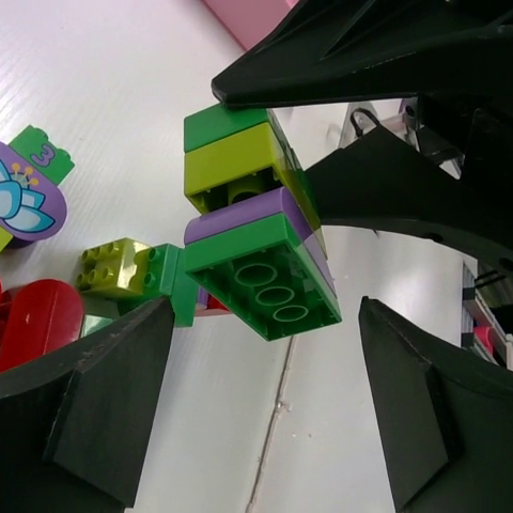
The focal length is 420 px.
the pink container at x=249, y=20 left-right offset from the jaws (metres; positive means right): -0.023
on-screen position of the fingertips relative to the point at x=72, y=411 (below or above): above
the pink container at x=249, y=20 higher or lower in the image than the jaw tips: higher
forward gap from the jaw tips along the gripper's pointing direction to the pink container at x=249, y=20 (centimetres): 36.2
